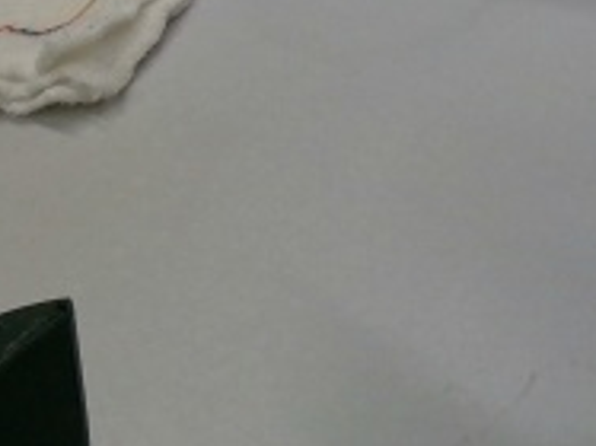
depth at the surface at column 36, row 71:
26.3 cm
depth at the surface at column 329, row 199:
19.3 cm
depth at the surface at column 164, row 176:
22.1 cm
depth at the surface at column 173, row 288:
18.7 cm
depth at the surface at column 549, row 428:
13.0 cm
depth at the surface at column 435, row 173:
18.7 cm
